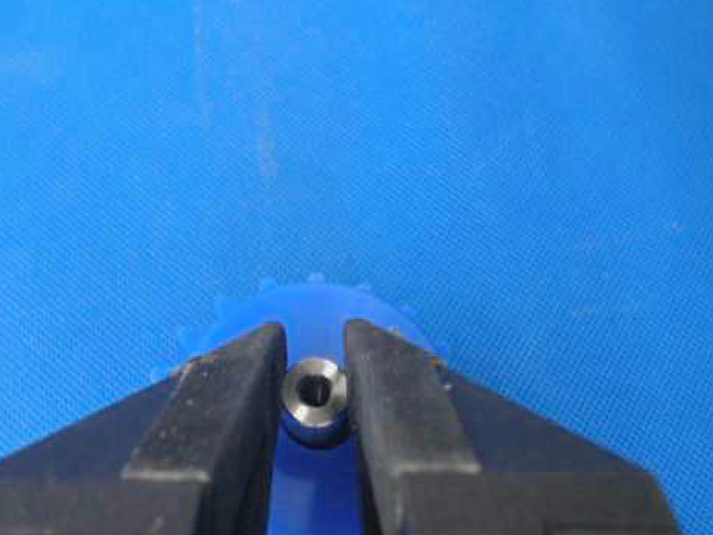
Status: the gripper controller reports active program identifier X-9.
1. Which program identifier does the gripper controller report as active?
The active program identifier is X-9.
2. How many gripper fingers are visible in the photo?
Two gripper fingers.
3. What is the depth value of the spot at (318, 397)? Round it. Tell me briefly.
Estimated at 6 inches.
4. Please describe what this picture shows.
The picture shows two dark gripper fingers on either side of a shiny metal cylindrical part with a hole in its end, above a blue toothed disc on a blue textured surface.
